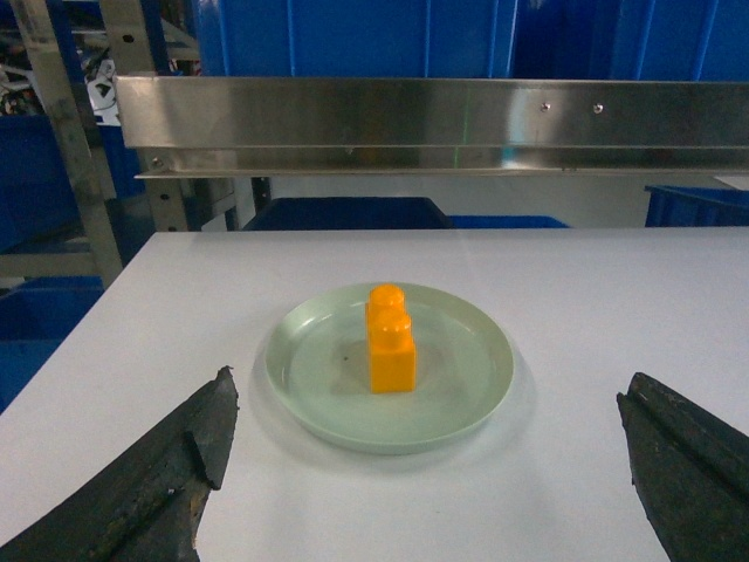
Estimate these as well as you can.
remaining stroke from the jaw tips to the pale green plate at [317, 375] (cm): 18.5
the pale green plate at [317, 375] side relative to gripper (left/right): left
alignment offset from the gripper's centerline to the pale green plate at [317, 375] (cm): left by 5.6 / down by 15.0
